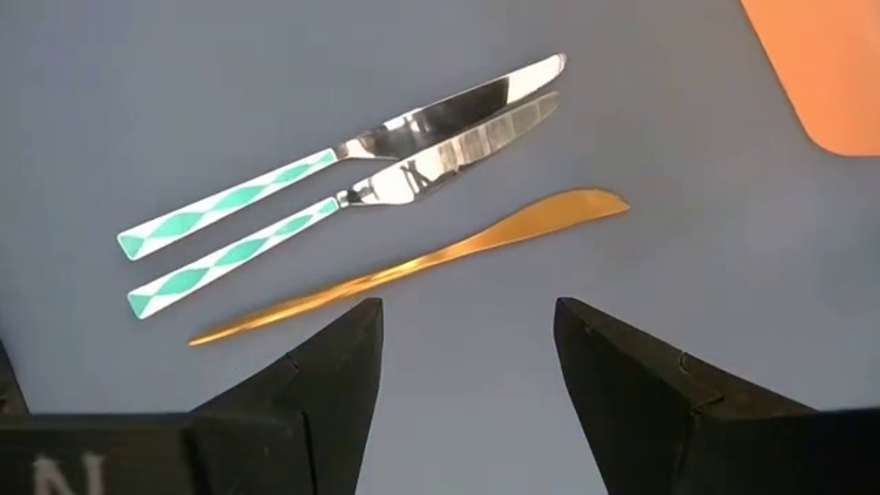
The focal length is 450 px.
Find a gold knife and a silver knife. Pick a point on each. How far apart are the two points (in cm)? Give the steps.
Gold knife: at (575, 206), depth ≈ 19.6 cm
Silver knife: at (407, 179), depth ≈ 20.8 cm
Difference in the image plane ≈ 7.6 cm
Depth difference = 20.8 - 19.6 = 1.2 cm
Distance = √(difference in the image plane² + depth difference²) = √(7.6² + 1.2²) = 7.7 cm
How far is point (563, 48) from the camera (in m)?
0.20
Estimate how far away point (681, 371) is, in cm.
7.0
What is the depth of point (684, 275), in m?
0.19
